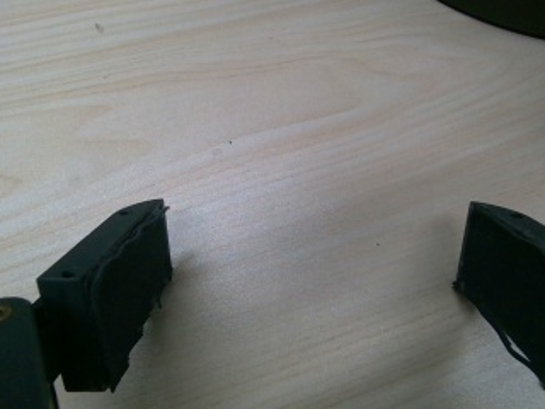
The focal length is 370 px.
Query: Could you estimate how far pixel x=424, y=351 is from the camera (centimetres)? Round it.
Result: Approx. 10 cm
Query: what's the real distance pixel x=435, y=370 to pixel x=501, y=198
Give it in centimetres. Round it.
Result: Approx. 6 cm
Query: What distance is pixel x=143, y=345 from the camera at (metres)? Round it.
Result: Approx. 0.10 m
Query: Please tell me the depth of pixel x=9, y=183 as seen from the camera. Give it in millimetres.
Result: Approx. 123 mm
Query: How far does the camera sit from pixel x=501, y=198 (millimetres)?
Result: Approx. 115 mm
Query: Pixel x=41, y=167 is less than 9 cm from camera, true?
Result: No
